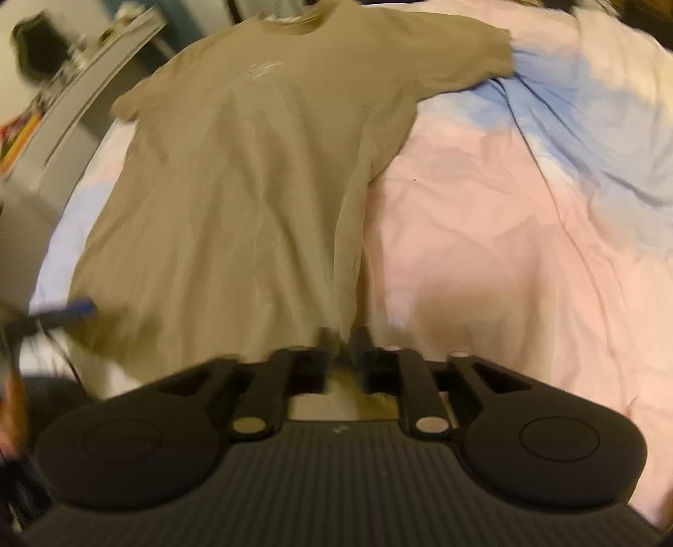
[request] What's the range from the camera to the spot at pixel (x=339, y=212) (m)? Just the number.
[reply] 0.253
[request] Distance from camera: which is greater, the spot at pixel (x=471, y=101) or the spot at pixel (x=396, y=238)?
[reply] spot at pixel (x=471, y=101)
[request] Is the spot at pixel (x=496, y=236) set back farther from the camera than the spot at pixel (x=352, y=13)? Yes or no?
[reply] No
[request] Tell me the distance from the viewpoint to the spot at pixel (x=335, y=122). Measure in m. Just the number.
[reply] 0.309
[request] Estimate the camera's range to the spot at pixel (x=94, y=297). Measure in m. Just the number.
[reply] 0.310
